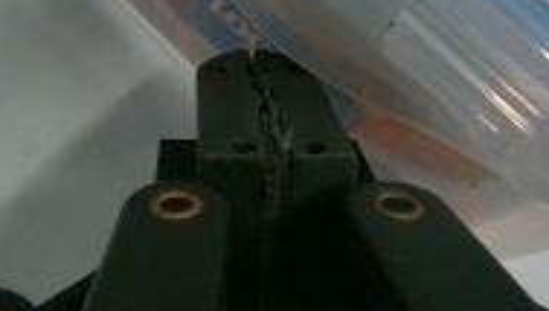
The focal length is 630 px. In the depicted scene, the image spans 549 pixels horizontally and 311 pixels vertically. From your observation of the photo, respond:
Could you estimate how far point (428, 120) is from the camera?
89 millimetres

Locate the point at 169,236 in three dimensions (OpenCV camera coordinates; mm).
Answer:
(-11, 8, 66)

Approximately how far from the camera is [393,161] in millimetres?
102

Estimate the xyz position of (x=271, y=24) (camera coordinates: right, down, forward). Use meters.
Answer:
(-0.001, -0.020, 0.095)

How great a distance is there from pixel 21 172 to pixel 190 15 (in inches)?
1.62

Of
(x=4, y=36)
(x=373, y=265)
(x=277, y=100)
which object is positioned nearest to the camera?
(x=373, y=265)

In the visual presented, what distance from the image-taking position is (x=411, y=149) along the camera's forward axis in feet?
0.324

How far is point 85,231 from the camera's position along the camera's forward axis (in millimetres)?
110

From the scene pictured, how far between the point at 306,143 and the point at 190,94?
0.046 meters

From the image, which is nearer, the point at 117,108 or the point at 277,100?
the point at 277,100

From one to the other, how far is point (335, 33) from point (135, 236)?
4.0 cm

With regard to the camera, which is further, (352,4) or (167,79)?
(167,79)

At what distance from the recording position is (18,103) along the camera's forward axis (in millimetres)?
113

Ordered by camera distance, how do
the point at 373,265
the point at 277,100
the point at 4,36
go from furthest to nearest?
the point at 4,36
the point at 277,100
the point at 373,265

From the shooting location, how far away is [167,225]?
0.068 metres

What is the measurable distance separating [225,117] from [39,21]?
56 millimetres

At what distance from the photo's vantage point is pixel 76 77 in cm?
11.9

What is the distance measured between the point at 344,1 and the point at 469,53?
16mm

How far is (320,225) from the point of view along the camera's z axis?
8.2cm

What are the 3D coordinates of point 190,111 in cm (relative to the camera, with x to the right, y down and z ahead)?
(-1.7, -0.9, 12.3)

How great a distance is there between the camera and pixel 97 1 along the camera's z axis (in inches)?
4.96

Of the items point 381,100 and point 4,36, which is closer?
point 381,100
